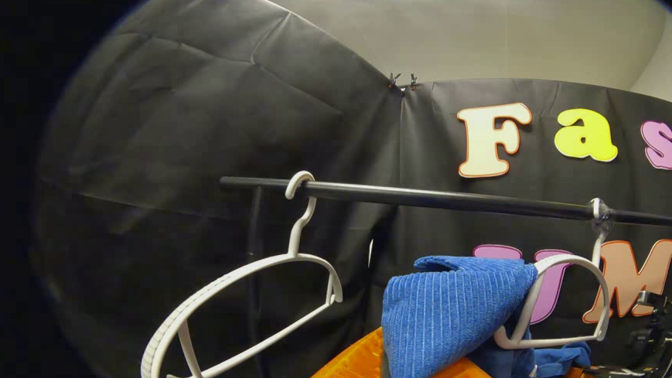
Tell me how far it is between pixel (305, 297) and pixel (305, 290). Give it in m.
~0.022 m
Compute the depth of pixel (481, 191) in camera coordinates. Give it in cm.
~64.6 cm
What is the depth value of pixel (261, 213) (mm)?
~249 mm
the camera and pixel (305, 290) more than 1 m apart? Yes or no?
no
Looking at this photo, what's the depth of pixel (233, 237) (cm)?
~47.3 cm
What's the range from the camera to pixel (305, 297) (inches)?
~22.9 in
